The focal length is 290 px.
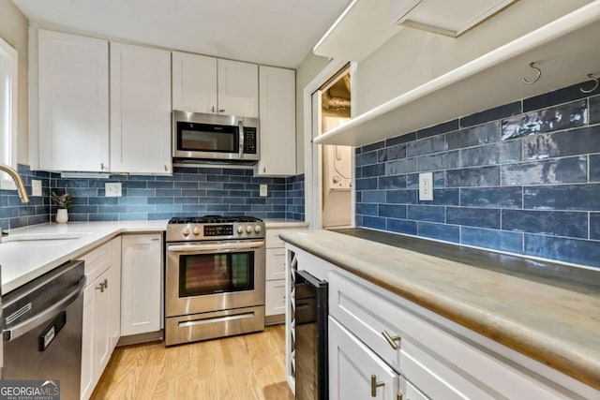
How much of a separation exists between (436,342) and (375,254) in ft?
1.29

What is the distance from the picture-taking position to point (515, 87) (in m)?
0.84

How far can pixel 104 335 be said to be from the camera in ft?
5.83

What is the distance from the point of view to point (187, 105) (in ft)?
8.40

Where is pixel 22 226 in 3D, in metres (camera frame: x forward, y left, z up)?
(2.03, 1.93, -0.18)

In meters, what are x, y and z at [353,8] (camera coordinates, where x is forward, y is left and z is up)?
(1.24, -0.23, 0.81)

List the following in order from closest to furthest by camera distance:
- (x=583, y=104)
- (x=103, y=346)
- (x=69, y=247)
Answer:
(x=583, y=104) → (x=69, y=247) → (x=103, y=346)

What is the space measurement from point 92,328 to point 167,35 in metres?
2.13

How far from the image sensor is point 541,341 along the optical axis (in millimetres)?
410

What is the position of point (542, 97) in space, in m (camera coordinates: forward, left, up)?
(0.87, -0.72, 0.31)

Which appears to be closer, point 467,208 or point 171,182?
point 467,208

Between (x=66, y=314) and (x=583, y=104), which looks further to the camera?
(x=66, y=314)

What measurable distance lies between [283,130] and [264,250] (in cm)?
119

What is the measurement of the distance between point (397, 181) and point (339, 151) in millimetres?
1426

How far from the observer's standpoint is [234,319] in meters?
2.38

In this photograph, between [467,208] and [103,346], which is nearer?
[467,208]

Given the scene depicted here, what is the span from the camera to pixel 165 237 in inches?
88.5

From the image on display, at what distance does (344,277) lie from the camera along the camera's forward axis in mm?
1009

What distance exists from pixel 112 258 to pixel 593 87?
245 cm

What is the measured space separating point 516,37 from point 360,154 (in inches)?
37.9

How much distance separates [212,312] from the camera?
2.32m

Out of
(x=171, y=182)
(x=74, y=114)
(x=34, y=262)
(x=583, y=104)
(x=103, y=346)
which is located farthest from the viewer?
(x=171, y=182)

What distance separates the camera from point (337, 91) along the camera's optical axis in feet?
9.90
